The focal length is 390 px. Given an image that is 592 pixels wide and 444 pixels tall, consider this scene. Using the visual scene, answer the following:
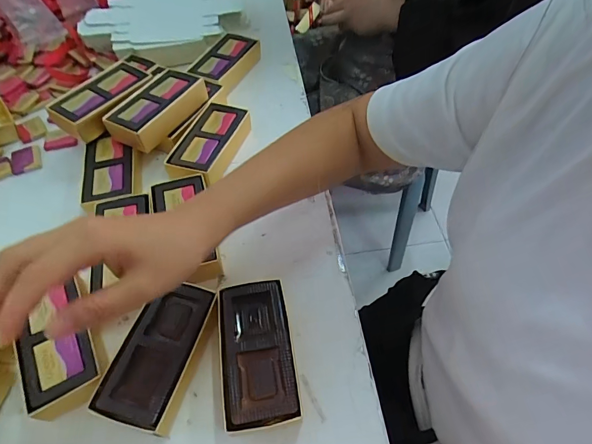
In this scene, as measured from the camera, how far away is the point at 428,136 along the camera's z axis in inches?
12.44

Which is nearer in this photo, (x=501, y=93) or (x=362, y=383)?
(x=501, y=93)

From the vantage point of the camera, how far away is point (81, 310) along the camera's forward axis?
0.21m

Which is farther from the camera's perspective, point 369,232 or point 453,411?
point 369,232

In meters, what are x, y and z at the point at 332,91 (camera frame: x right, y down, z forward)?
(0.076, -0.269, 0.793)

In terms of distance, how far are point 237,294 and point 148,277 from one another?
12.1cm

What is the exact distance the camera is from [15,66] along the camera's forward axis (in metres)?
0.59

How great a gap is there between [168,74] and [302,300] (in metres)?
0.32

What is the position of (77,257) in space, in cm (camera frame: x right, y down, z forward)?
(-11.9, 1.9, 21.3)

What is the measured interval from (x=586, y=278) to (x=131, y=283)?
0.26 metres

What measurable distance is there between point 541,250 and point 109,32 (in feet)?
2.13

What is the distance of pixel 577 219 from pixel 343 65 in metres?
0.67

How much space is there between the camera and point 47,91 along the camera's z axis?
1.841ft

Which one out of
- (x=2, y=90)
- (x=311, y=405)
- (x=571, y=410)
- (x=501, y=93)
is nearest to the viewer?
(x=571, y=410)

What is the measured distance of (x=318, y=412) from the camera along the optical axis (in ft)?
1.02

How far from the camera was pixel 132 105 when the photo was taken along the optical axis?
447mm

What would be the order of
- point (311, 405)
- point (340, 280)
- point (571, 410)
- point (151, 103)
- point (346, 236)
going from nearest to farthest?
point (571, 410) → point (311, 405) → point (340, 280) → point (151, 103) → point (346, 236)

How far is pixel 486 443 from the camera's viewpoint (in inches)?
11.00

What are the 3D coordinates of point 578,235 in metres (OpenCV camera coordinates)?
(0.162, 0.008, 0.219)

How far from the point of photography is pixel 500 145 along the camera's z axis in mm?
267

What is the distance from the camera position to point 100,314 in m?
0.22

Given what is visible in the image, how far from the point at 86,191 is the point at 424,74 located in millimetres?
357

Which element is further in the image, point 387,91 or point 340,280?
point 340,280
